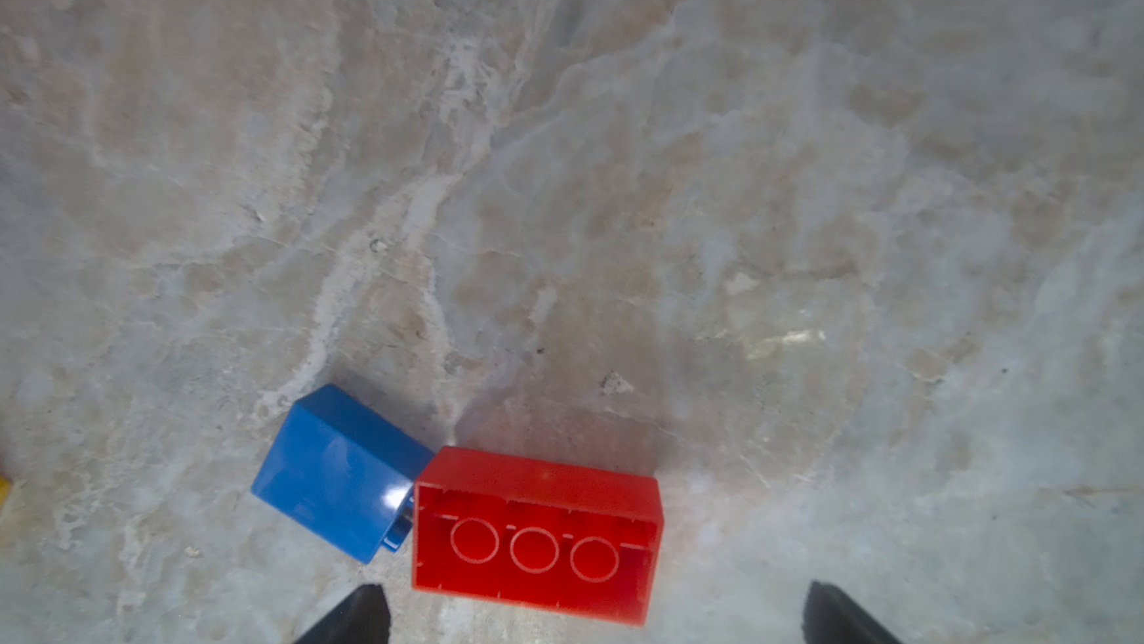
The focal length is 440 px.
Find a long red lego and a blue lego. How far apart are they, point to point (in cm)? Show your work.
Long red lego: at (531, 534), depth: about 12.3 cm
Blue lego: at (338, 474), depth: about 12.3 cm
Offset in the image plane: about 5.6 cm
Depth offset = 12.3 - 12.3 = 0.0 cm
Distance = sqrt(offset in the image plane^2 + depth offset^2) = sqrt(5.6^2 + 0.0^2) = 5.6 cm
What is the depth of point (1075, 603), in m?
0.14
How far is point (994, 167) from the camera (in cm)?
10.8
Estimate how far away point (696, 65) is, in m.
0.11
